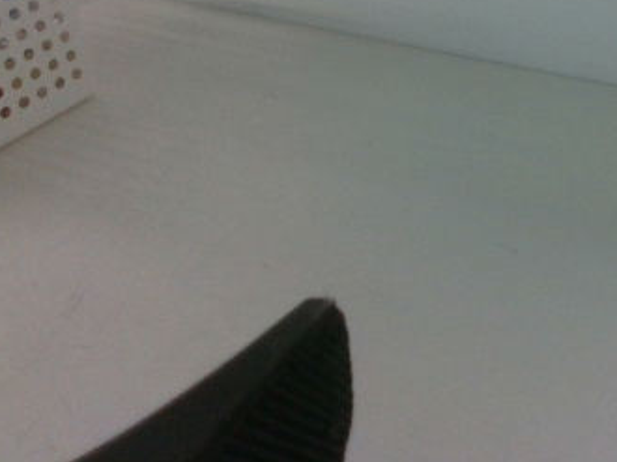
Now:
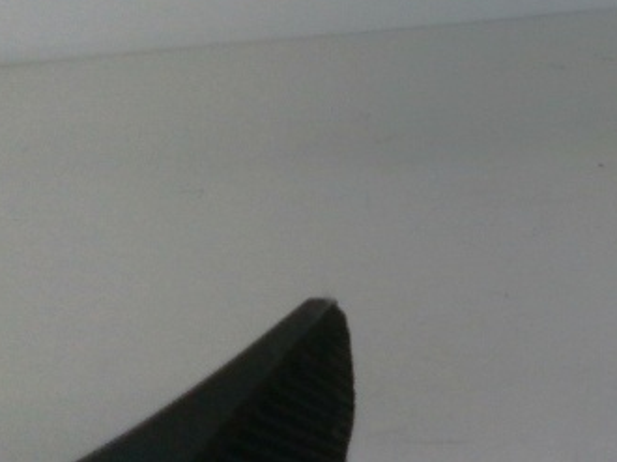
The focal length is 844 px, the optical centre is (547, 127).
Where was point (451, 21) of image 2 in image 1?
out of view
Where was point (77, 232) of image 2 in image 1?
[404, 263]
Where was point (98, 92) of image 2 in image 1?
[432, 101]
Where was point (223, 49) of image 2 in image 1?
[545, 83]
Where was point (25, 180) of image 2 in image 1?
[365, 185]
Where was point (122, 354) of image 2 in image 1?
[432, 424]
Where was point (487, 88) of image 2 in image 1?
out of view
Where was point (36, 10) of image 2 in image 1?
[394, 1]
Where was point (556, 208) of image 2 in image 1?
out of view
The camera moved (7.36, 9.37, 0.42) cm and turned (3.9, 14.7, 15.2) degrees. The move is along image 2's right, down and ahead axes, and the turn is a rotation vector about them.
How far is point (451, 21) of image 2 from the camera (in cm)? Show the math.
Same point in image 1: out of view, so can't triangulate
Depth by eye: about 65.5 cm
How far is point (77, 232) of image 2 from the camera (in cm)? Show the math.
Same point in image 1: (404, 263)
Lens distortion: small
Corrected for the turn = (404, 263) rotated by (-3.9, -14.7, -15.2) degrees = (218, 401)
Disparity in y = 401 - 232 = 169 px
Pixels from centre = 401 - 127 = 274 px
Depth = (focal length * move down - pixels from centre * move ahead) / disparity = (844 * 9.37 - 274 * 0.42) / 169 = (7908.28 - 115.08) / 169 = 7793.2 / 169 = 46.1 cm
